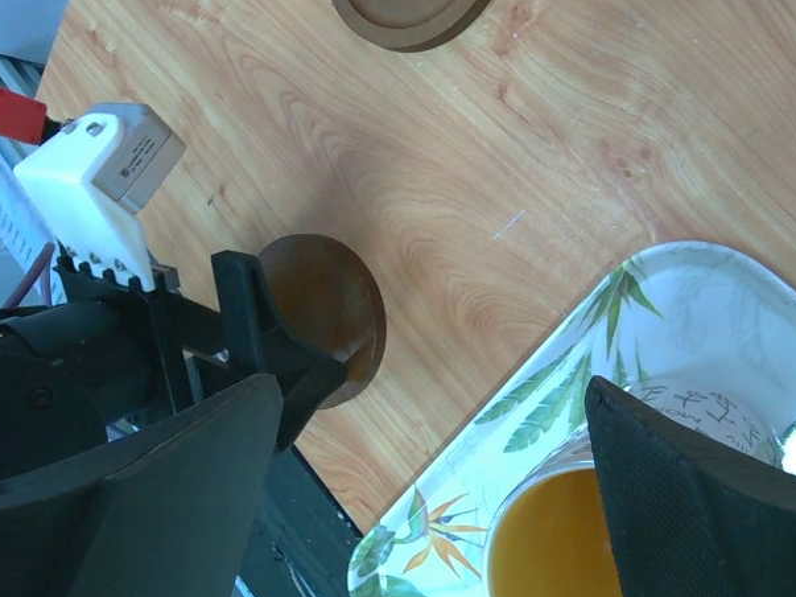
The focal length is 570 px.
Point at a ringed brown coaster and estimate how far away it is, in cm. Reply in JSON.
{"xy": [320, 279], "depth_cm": 34.0}
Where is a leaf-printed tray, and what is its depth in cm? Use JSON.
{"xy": [693, 316], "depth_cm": 25.3}
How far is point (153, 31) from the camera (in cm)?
39.6
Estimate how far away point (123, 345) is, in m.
0.245
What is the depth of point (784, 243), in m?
0.236
